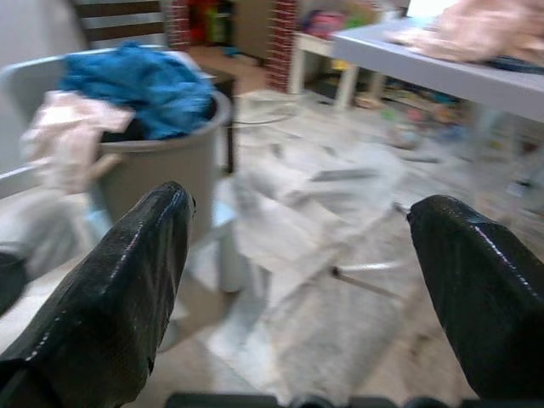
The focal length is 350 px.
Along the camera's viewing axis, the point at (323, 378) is 85.0 cm out.
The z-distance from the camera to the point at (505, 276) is 6.3 cm.
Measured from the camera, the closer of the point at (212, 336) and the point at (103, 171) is the point at (103, 171).
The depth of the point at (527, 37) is 53.5 cm.
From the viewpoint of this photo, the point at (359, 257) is 118.2 cm away.
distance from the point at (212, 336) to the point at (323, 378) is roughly 30.6 cm
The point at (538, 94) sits 47.9 cm from the camera.
